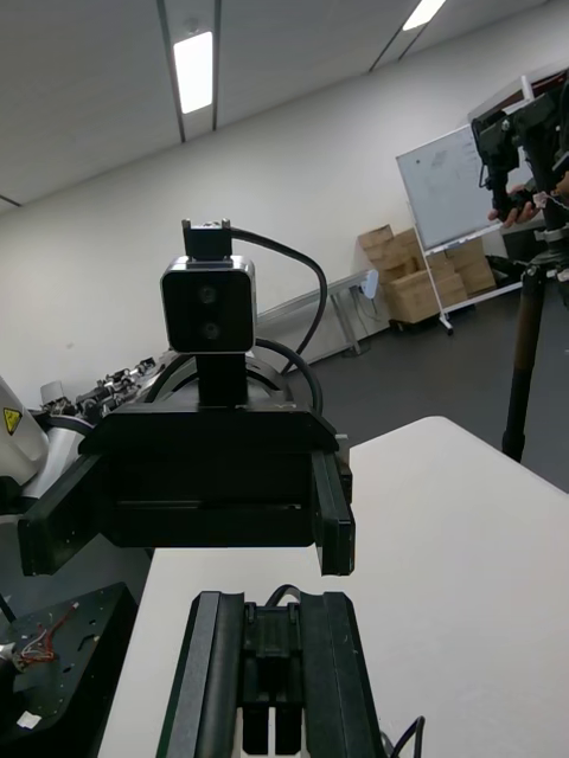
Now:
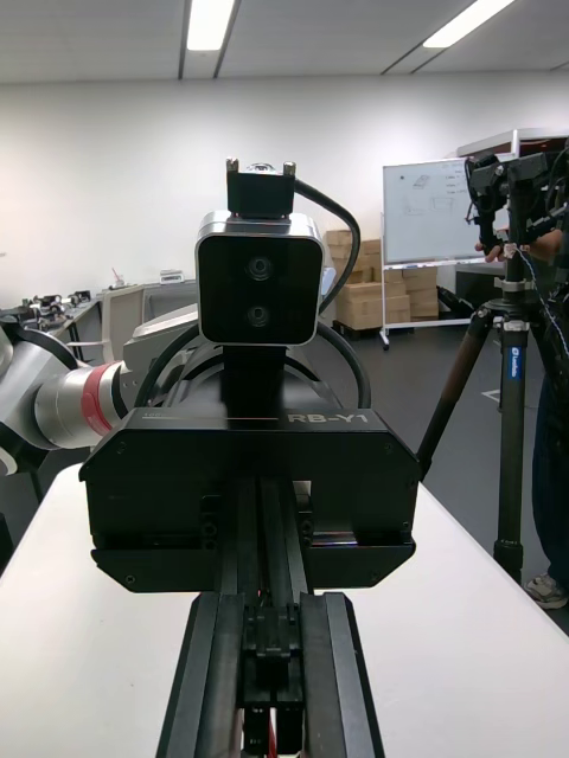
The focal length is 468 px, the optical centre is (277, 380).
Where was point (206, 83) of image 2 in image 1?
[208, 137]
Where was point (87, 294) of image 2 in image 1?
[150, 360]
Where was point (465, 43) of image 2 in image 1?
[444, 11]
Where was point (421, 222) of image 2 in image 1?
[450, 198]
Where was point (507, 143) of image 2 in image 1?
[519, 92]
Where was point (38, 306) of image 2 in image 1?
[111, 383]
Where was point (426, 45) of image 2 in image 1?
[405, 28]
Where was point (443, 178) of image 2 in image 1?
[460, 148]
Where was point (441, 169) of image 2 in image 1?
[455, 140]
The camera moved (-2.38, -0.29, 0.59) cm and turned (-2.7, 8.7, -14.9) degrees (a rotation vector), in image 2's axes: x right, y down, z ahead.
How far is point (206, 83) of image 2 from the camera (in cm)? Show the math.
Same point in image 1: (208, 137)
Lens distortion: small
Corrected for the turn = (208, 137) rotated by (2.7, -8.7, 14.9) degrees = (203, 82)
Shift in x = 203 - 206 = -3 px, too small to triangulate
Depth ≈ 451.9 cm
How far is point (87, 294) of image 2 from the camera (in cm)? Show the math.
Same point in image 1: (150, 360)
Lens distortion: small
Corrected for the turn = (150, 360) rotated by (2.7, -8.7, 14.9) degrees = (83, 293)
Shift in x = 83 - 87 = -4 px, too small to triangulate
Depth ≈ 467.7 cm
